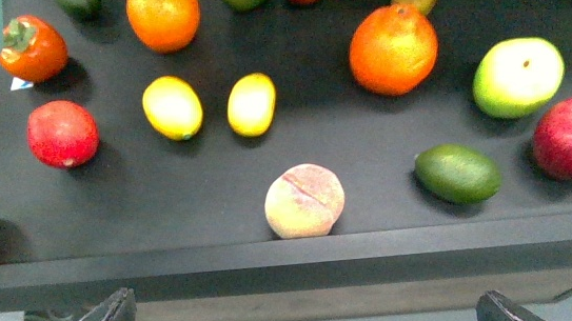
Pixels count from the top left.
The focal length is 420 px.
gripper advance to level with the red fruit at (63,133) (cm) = 36
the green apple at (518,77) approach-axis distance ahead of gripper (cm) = 36
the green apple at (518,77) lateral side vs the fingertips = right
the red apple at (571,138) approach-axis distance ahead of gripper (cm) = 29
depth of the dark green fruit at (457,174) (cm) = 39
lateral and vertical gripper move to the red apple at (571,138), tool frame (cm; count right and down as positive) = 27, 6
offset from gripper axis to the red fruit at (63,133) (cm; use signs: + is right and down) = -23, 8
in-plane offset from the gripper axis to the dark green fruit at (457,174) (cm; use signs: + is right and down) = 17, 10
